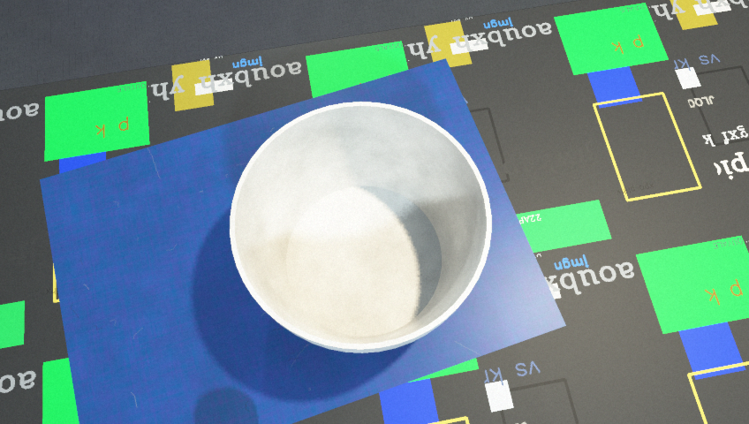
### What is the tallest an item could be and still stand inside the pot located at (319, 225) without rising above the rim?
0.118 m

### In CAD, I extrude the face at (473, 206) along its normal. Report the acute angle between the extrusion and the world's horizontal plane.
5 deg

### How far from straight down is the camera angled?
20 deg

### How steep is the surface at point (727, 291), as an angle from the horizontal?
0 deg

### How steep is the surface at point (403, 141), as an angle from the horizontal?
83 deg

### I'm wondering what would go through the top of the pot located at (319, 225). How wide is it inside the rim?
0.194 m

